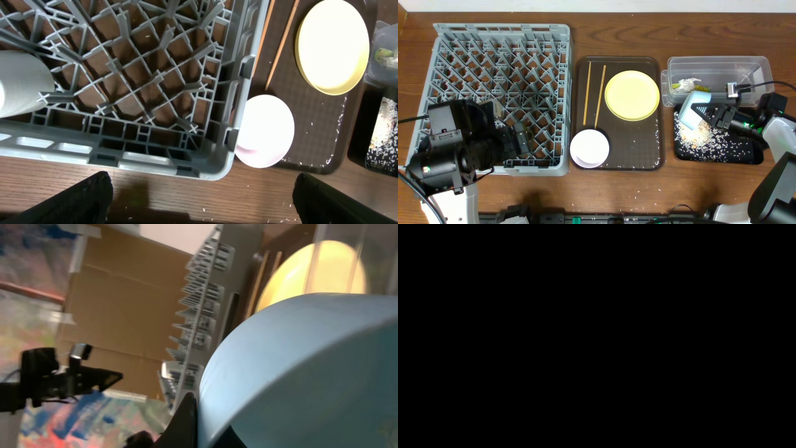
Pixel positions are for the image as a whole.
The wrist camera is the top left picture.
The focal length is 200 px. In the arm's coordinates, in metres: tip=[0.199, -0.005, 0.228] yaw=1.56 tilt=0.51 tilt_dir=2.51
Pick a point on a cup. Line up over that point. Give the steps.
Cup: pixel (22, 84)
Spot straight below the gripper: (153, 127)
Gap right in the image ≈ -0.139 m
Gap up in the image ≈ 0.056 m
Image right, in the arm's axes = (cos(yaw), sin(yaw)) = (cos(1.56), sin(1.56)) = (0.011, 1.000)
Image up, in the arm's axes = (-sin(yaw), cos(yaw)) = (-1.000, 0.011)
Move = gap right × image right + gap up × image up = -0.139 × (0.011, 1.000) + 0.056 × (-1.000, 0.011) = (-0.058, -0.138) m
Target = tip + move = (0.199, -0.005) + (-0.058, -0.138) = (0.141, -0.143) m
Distance to move = √((-0.058)² + (-0.138)²) = 0.150 m
Already lined up (within 0.02 m)? 0.150 ≥ 0.02, so no
